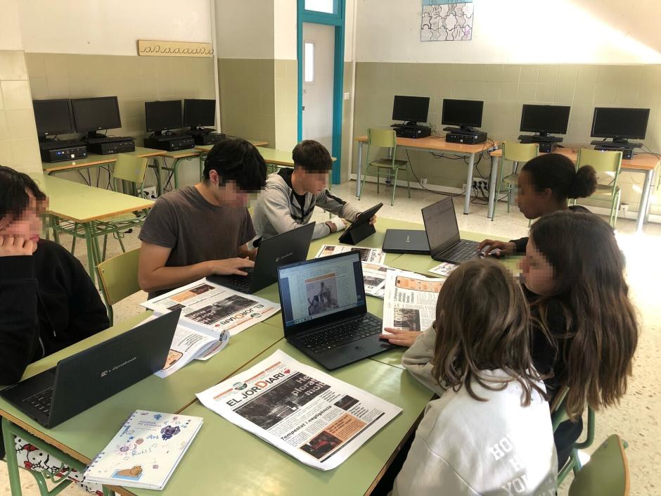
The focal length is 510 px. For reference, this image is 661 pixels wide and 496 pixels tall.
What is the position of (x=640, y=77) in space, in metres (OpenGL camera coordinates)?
(3.19, 1.76, -5.27)

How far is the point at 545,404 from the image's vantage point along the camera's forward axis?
3.58ft

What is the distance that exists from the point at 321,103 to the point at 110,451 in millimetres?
6213

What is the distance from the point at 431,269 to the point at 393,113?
189 inches

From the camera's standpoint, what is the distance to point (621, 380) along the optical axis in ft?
4.03

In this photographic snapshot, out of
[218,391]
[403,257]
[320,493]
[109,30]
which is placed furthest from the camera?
[109,30]

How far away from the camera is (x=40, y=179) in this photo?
12.7ft

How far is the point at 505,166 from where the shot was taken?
629 cm

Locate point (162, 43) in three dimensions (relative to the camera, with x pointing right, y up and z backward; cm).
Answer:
(-176, 214, -534)

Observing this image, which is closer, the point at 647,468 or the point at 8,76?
the point at 647,468

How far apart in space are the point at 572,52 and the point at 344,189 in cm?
310

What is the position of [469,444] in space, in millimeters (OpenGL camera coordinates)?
(272, -386, -1002)

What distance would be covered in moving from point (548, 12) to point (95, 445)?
6062 mm

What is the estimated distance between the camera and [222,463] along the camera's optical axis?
42.6 inches

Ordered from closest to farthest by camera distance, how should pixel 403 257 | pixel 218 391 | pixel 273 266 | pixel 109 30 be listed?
pixel 218 391, pixel 273 266, pixel 403 257, pixel 109 30

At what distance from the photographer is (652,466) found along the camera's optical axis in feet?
6.89

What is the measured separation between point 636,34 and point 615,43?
0.19m

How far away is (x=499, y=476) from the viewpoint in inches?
39.5

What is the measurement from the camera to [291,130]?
616cm

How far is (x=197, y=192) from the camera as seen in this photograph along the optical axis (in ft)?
6.73

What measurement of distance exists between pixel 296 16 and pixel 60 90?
8.70 ft

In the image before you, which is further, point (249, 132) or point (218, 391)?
point (249, 132)

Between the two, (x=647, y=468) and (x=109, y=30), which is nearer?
(x=647, y=468)
